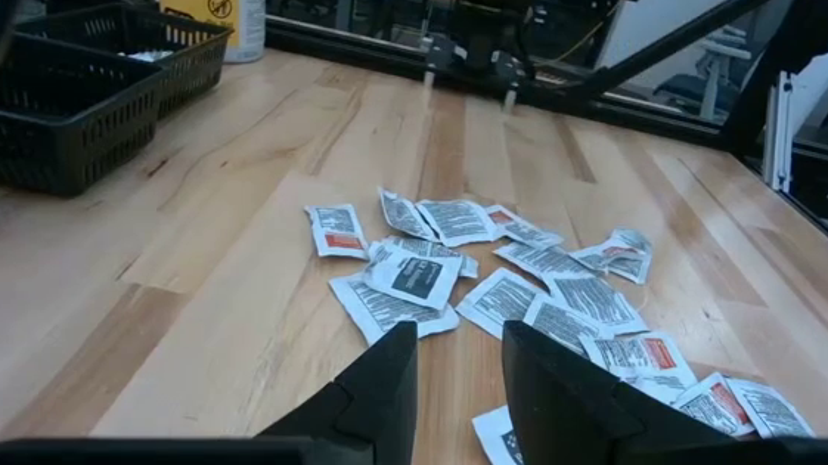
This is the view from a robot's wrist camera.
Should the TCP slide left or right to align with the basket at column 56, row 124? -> left
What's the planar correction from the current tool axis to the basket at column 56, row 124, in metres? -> 0.193 m left, 0.039 m up
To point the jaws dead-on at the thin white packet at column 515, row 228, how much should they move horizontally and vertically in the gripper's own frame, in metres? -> 0.059 m right, 0.040 m down
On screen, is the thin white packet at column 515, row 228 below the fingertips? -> no
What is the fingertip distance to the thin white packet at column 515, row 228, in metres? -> 0.249 m
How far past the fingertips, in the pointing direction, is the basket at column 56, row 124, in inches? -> 5.9 in
